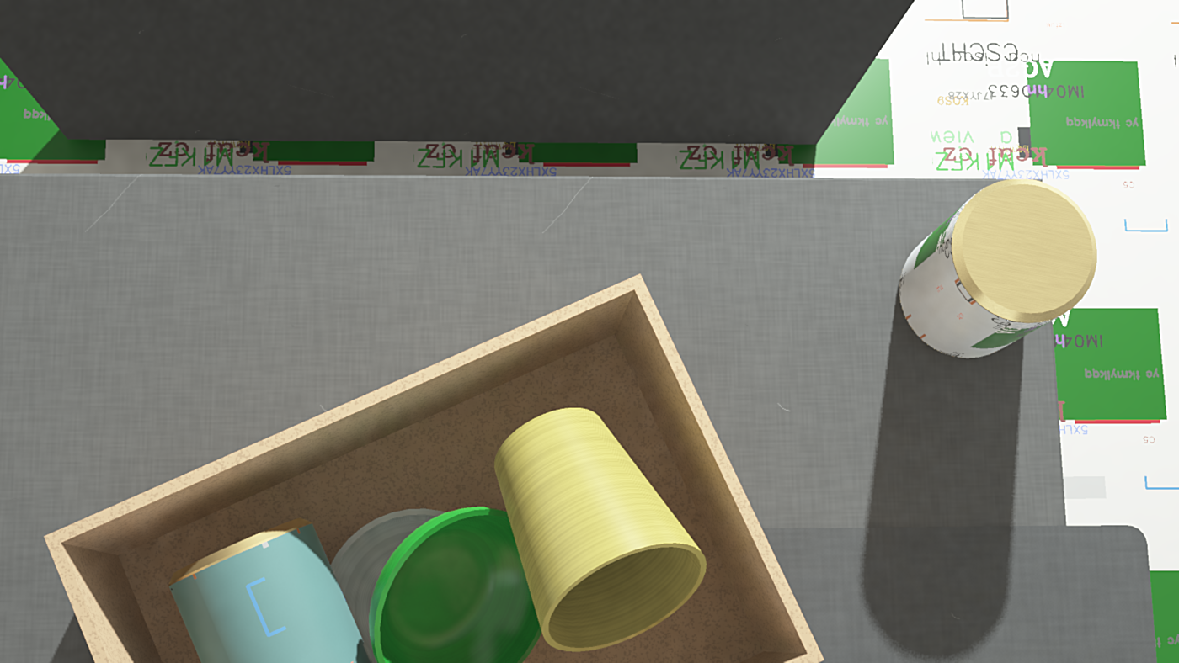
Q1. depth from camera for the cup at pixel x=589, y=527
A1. The camera is 0.713 m from the cup at pixel x=589, y=527.

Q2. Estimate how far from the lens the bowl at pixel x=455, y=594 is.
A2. Estimated at 0.806 m.

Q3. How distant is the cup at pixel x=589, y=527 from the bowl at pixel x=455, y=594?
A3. It's about 0.124 m.

